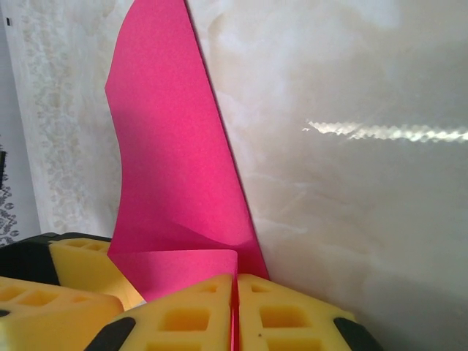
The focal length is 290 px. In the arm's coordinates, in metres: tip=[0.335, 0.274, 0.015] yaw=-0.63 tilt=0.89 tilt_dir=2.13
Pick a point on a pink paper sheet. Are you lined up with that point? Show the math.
Pink paper sheet: pixel (184, 228)
Spot straight below the gripper: (249, 280)
Error right in the image: about -0.035 m
Error up in the image: about 0.010 m
Image right, in the arm's axes = (cos(yaw), sin(yaw)) = (cos(-0.63), sin(-0.63)) = (0.808, -0.589)
Image up, in the arm's axes = (-sin(yaw), cos(yaw)) = (0.589, 0.808)
Move = error right * image right + error up * image up = -0.035 * (0.808, -0.589) + 0.010 * (0.589, 0.808) = (-0.022, 0.029) m
New position = tip + move = (0.335, 0.274) + (-0.022, 0.029) = (0.313, 0.303) m
Distance to move = sqrt((-0.022)^2 + 0.029^2) = 0.036 m
Lined up (within 0.02 m)? 0.036 >= 0.02, so no
